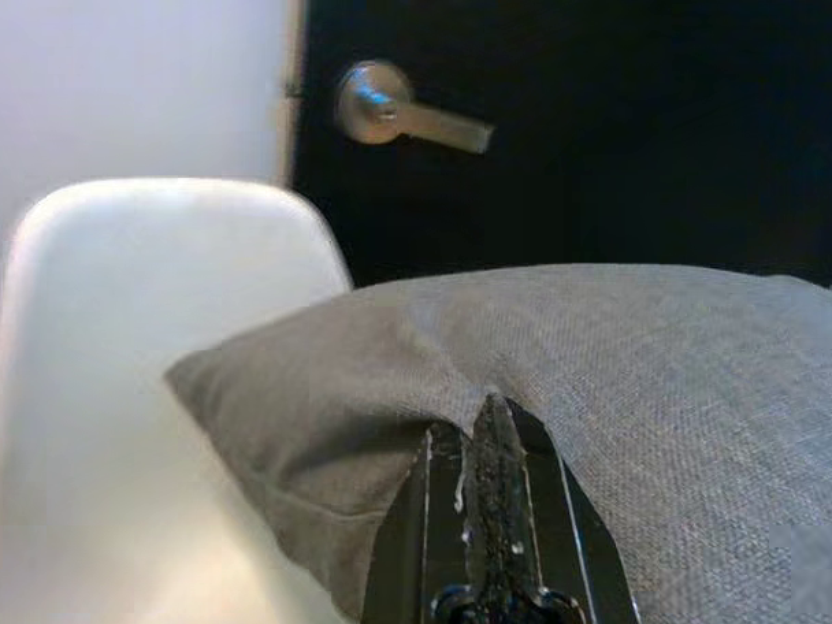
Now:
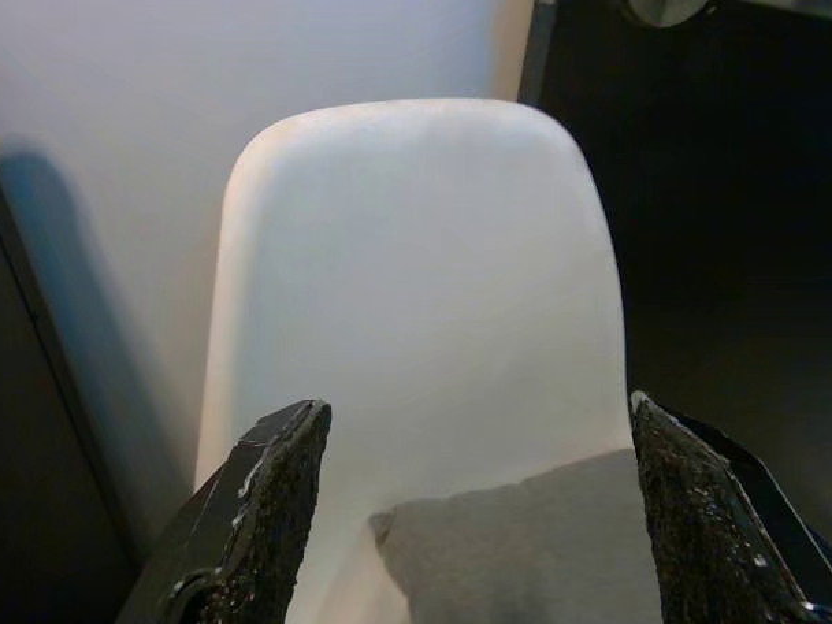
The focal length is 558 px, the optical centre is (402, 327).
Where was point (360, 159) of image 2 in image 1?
[140, 219]
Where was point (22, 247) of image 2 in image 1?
out of view
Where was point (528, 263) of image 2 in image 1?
[284, 301]
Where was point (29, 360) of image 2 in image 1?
out of view
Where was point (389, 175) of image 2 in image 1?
[164, 232]
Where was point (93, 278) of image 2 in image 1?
out of view
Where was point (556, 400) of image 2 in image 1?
hidden
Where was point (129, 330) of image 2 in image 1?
out of view
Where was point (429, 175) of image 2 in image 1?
[198, 233]
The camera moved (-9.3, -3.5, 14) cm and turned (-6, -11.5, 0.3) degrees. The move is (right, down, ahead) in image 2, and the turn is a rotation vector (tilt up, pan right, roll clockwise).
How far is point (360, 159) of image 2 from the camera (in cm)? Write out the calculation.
Match in image 1: (140, 219)
Lens distortion: small
Without the rotation = (140, 219) rotated by (6, 11.5, -0.3) degrees = (261, 168)
Shift in x = 261 - 360 = -99 px
Pixels from centre = 261 - 402 = -141 px
Depth = (focal length * move right - pixels from centre * move ahead) / shift = (558 * (-9.3) - (-141) * 14) / (-99) = (-5189.4 - (-1974)) / (-99) = -3215.4 / (-99) = 32.5 cm
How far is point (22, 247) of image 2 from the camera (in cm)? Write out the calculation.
Match in image 1: out of view, so can't triangulate
Estimated depth ~ 41.5 cm
